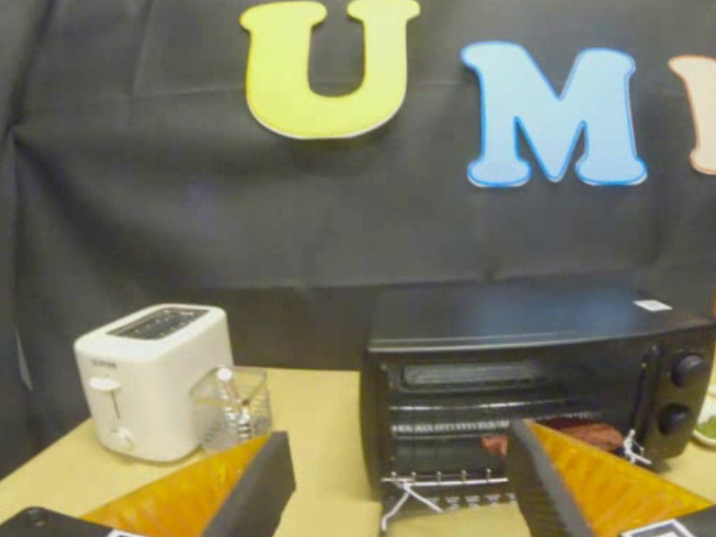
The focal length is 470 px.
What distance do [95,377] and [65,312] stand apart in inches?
19.06

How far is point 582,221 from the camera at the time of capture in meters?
0.79

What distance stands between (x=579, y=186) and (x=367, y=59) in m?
0.49

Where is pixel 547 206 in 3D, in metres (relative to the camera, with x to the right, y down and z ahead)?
(0.355, -0.127, 0.797)

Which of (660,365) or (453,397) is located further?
(453,397)

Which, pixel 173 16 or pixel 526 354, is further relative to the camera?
pixel 173 16

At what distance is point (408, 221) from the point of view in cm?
81.1

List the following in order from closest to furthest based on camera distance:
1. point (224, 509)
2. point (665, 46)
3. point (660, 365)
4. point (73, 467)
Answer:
point (224, 509) < point (660, 365) < point (73, 467) < point (665, 46)

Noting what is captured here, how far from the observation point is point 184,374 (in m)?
0.52

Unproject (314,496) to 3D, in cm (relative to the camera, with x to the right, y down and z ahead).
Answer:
(-5.2, 28.8, 45.0)

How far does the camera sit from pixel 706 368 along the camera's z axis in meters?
0.35

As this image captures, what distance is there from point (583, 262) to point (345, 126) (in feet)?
1.76

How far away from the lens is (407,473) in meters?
0.44

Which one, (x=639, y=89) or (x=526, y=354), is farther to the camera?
(x=639, y=89)

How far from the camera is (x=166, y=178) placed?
0.80 metres

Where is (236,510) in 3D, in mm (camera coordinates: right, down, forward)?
(-32, 71, 99)

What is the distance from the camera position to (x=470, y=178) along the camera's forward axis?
0.80 metres

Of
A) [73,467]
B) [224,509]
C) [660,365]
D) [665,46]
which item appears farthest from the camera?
[665,46]

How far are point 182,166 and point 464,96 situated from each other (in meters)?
0.55

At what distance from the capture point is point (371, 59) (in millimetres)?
770

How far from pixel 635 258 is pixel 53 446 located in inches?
41.38

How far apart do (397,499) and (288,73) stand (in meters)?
0.79

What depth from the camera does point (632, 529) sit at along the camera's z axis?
72 millimetres
